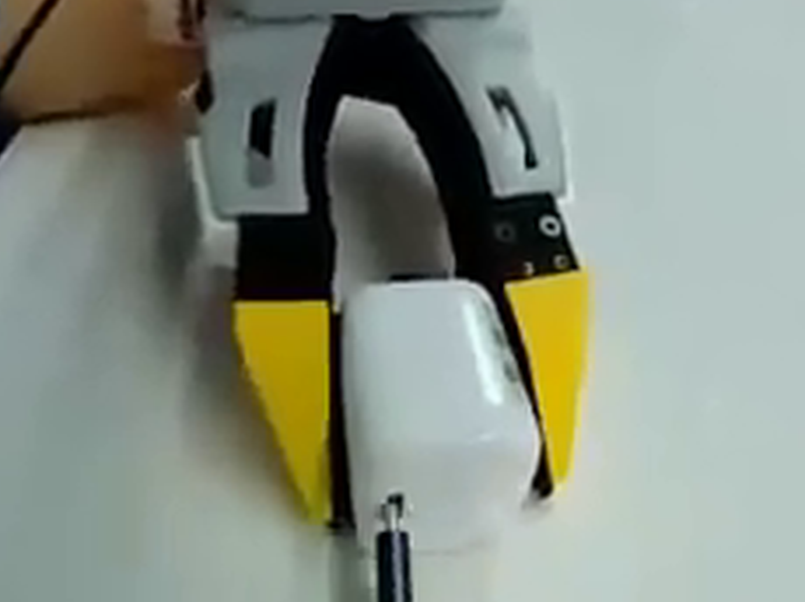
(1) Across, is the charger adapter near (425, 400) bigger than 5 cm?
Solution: nope
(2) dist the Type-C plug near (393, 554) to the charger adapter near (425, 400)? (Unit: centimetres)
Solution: Around 3 cm, point to point.
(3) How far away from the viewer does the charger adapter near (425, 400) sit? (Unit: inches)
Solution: Its depth is about 6 in.
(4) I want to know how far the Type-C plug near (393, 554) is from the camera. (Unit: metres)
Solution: 0.13 m or so.
